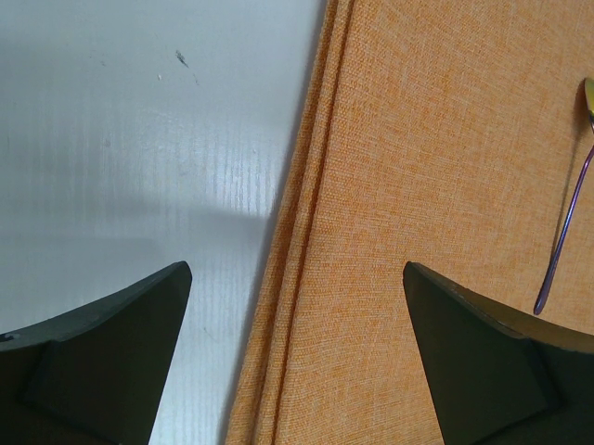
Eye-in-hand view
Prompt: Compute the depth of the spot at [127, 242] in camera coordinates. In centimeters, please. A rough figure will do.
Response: 16 cm

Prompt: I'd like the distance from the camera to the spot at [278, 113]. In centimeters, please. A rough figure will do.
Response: 19 cm

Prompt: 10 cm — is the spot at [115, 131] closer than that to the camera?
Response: No

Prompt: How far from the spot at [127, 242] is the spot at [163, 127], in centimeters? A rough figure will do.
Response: 5 cm

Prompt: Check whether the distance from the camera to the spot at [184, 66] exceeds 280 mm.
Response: No

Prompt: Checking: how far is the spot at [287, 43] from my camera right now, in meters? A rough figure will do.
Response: 0.18 m

